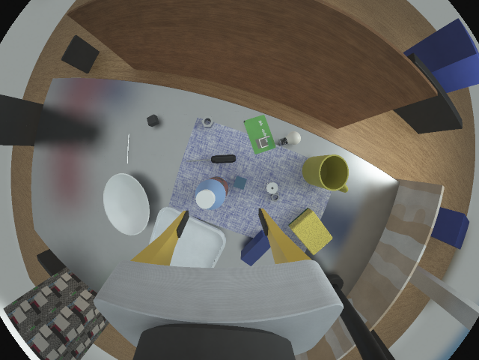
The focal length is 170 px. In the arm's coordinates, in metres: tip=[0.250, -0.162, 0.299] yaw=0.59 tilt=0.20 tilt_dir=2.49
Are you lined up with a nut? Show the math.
Nut: at (277, 199)
Where the gripper would land: (234, 185)
Offset right in the picture ~ 0.102 m
Offset up in the picture ~ -0.033 m
Picture right, in the arm's axes = (cos(yaw), sin(yaw)) = (cos(0.59), sin(0.59)) = (0.831, 0.556)
Picture up, in the arm's axes = (-sin(yaw), cos(yaw)) = (-0.556, 0.831)
Move = offset right * picture right + offset up * picture up = 0.102 * (0.831, 0.556) + (-0.033) * (-0.556, 0.831) = (0.103, 0.029) m
Target = tip + move = (0.250, -0.162) + (0.103, 0.029) = (0.353, -0.133) m
Length of the move = sqrt(0.103**2 + 0.029**2) = 0.107 m
Lined up (within 0.02 m)? 0.107 >= 0.02, so no
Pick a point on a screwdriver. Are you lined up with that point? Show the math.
Screwdriver: at (218, 159)
Where the gripper would land: (234, 185)
Offset right in the picture ~ -0.032 m
Offset up in the picture ~ 0.064 m
Picture right, in the arm's axes = (cos(yaw), sin(yaw)) = (cos(0.59), sin(0.59)) = (0.831, 0.556)
Picture up, in the arm's axes = (-sin(yaw), cos(yaw)) = (-0.556, 0.831)
Move = offset right * picture right + offset up * picture up = -0.032 * (0.831, 0.556) + 0.064 * (-0.556, 0.831) = (-0.062, 0.035) m
Target = tip + move = (0.250, -0.162) + (-0.062, 0.035) = (0.188, -0.127) m
Length of the move = sqrt((-0.062)**2 + 0.035**2) = 0.071 m
Lined up (within 0.02 m)? 0.071 >= 0.02, so no
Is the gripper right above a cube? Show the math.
Cube: at (239, 182)
Where the gripper would land: (234, 185)
Offset right in the picture ~ 0.014 m
Offset up in the picture ~ 0.010 m
Picture right, in the arm's axes = (cos(yaw), sin(yaw)) = (cos(0.59), sin(0.59)) = (0.831, 0.556)
Picture up, in the arm's axes = (-sin(yaw), cos(yaw)) = (-0.556, 0.831)
Move = offset right * picture right + offset up * picture up = 0.014 * (0.831, 0.556) + 0.010 * (-0.556, 0.831) = (0.006, 0.016) m
Target = tip + move = (0.250, -0.162) + (0.006, 0.016) = (0.256, -0.146) m
Length of the move = sqrt(0.006**2 + 0.016**2) = 0.017 m
Lined up (within 0.02 m)? 0.017 < 0.02, so yes
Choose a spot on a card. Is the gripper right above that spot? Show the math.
Card: at (259, 134)
Where the gripper would land: (234, 185)
Offset right in the picture ~ 0.063 m
Offset up in the picture ~ 0.120 m
Picture right, in the arm's axes = (cos(yaw), sin(yaw)) = (cos(0.59), sin(0.59)) = (0.831, 0.556)
Picture up, in the arm's axes = (-sin(yaw), cos(yaw)) = (-0.556, 0.831)
Move = offset right * picture right + offset up * picture up = 0.063 * (0.831, 0.556) + 0.120 * (-0.556, 0.831) = (-0.014, 0.135) m
Target = tip + move = (0.250, -0.162) + (-0.014, 0.135) = (0.236, -0.027) m
Length of the move = sqrt((-0.014)**2 + 0.135**2) = 0.136 m
Lined up (within 0.02 m)? 0.136 >= 0.02, so no
